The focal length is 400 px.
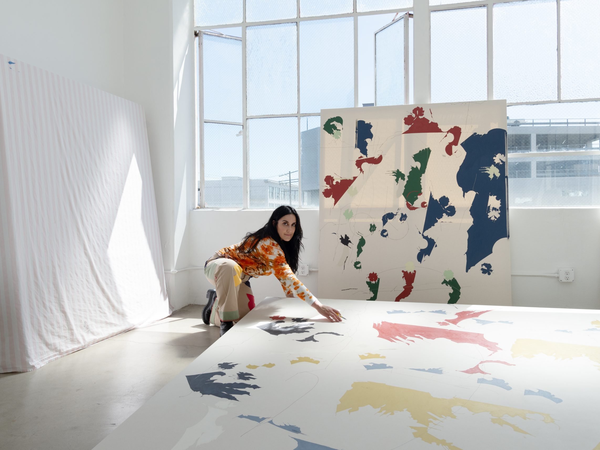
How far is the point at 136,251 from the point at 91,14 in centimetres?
204

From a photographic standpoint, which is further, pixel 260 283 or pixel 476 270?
pixel 260 283

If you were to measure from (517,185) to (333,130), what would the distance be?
162 centimetres

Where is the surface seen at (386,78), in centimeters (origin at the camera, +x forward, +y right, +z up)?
(357, 78, 132)

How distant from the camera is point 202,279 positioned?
3.89 meters

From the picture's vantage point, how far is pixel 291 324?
2.17 m

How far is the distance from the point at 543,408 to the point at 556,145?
106 inches

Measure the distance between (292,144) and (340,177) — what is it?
757 millimetres

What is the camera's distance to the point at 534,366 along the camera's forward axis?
157 cm

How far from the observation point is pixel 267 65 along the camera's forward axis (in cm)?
386

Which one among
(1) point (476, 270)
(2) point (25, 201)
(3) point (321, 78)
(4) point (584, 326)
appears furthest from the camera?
(3) point (321, 78)

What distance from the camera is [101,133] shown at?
312 cm

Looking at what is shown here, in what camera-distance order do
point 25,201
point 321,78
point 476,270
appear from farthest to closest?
1. point 321,78
2. point 476,270
3. point 25,201

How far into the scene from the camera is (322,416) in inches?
48.6

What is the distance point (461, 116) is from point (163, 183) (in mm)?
2643

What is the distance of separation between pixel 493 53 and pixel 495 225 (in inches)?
58.9

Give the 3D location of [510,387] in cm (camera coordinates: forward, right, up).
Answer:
(139, 75, -58)

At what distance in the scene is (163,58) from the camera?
12.1ft

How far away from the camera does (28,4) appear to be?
2876mm

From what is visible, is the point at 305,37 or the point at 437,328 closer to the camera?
the point at 437,328

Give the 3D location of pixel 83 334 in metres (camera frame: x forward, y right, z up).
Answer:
(2.76, -1.47, -0.74)

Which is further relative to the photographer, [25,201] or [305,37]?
[305,37]

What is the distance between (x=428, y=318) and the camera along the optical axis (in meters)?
2.24
